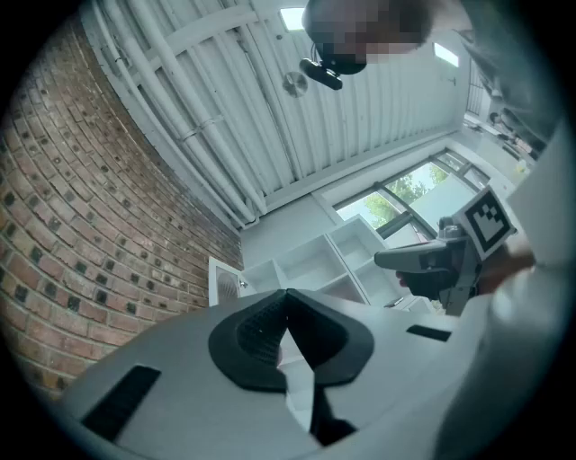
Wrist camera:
Taking depth into account, what's the distance between the spot at (221, 219) and the spot at (276, 214) in feet? Roughly is fine.
=> 2 feet or so.
Of the spot at (397, 200) and the spot at (295, 137), which is a longer way from the camera?
=> I think the spot at (397, 200).
Tell me the distance from the viewpoint to the spot at (221, 219). Report lengths in feet. Roughly is fine.
=> Around 4 feet.
